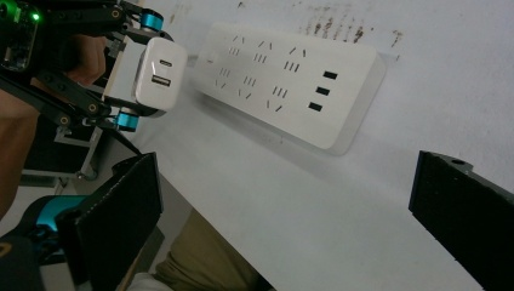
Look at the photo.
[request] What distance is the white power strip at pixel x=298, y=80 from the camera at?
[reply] 23.1 centimeters
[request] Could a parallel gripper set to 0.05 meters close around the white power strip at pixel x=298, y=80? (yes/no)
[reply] no
